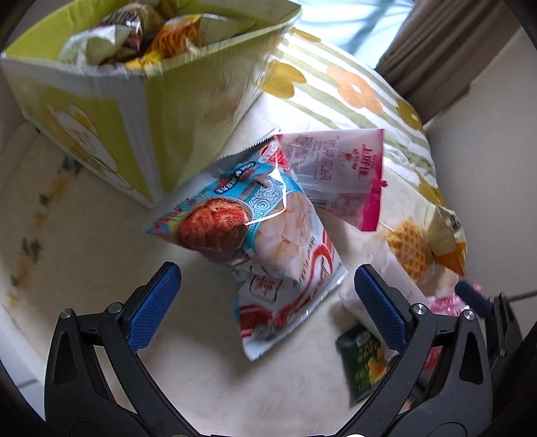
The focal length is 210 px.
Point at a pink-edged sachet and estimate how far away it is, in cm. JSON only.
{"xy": [338, 174], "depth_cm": 18.2}
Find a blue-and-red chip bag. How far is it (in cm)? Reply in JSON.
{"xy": [268, 242], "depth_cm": 10.6}
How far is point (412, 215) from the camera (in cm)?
26.8
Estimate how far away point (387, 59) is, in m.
0.835
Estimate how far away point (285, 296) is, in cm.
11.4
